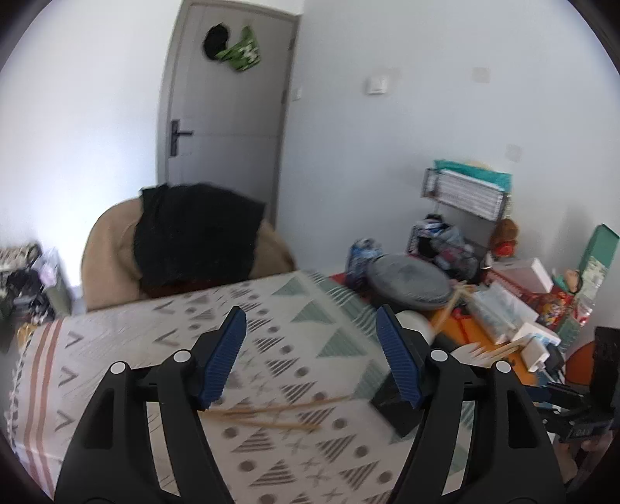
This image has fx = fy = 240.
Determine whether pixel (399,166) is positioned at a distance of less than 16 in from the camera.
no
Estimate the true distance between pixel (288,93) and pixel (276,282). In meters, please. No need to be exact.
1.52 m or so.
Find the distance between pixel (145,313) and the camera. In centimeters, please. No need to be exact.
Pixel (145,313) sits about 34 cm away.
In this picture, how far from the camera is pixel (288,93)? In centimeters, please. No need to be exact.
Depth: 145 cm.
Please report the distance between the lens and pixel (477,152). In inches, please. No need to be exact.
24 in or so.
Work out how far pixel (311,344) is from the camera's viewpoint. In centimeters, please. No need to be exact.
Looks like 35 cm.
